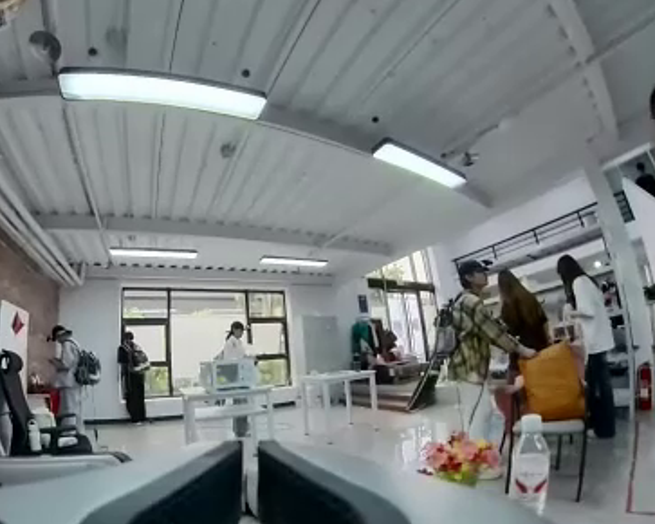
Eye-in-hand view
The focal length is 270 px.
From where the picture was taken, point column 276, row 118 is about 2.0 meters away.
From where the picture was taken, point column 228, row 78 is about 1.7 meters away.
From where the picture was taken, point column 448, row 210 is about 4.2 meters away.
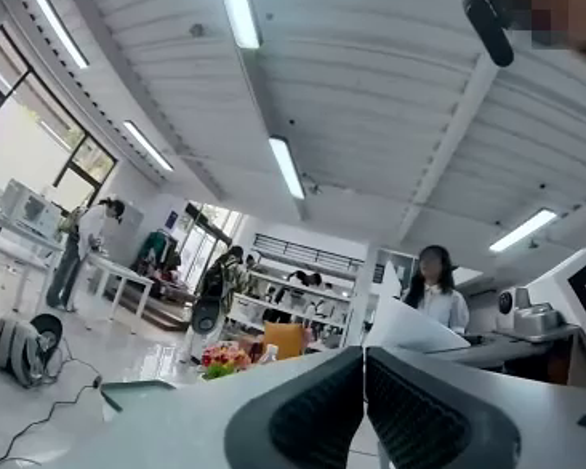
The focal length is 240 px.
From where the picture was taken, point column 332, row 252 is about 5.2 meters away.
From where the picture was taken, point column 537, row 260 is about 3.0 meters away.
From where the picture was taken, point column 234, row 133 is about 3.3 meters away.
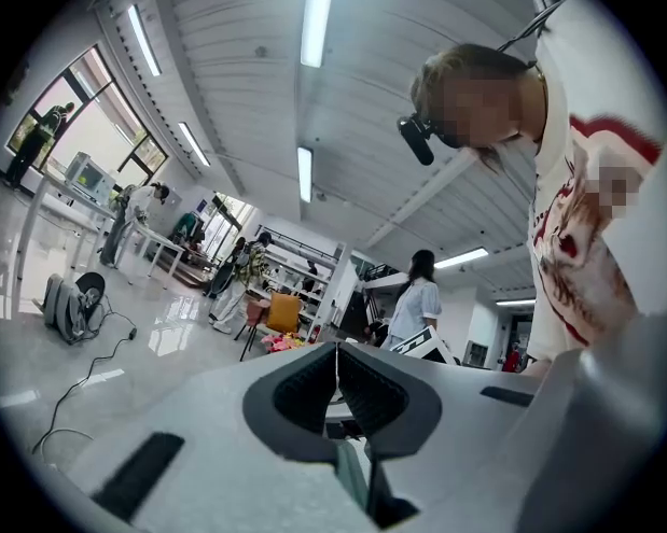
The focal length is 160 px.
From where the picture was taken, point column 280, row 138 is about 2.1 meters away.
From where the picture was taken, point column 251, row 234 is about 5.0 meters away.
From where the picture was taken, point column 458, row 349 is about 3.5 meters away.
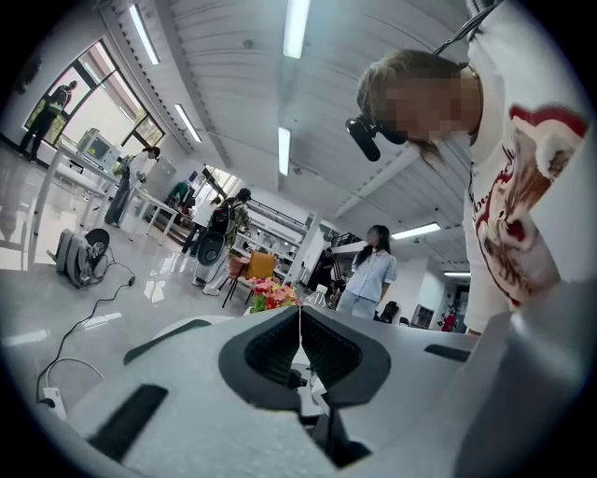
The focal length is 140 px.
From where the picture was taken, point column 249, row 263 is about 1.9 meters away.
From where the picture was taken, point column 252, row 129 is about 2.4 meters away.
From where the picture was taken, point column 323, row 198 is about 3.8 meters away.
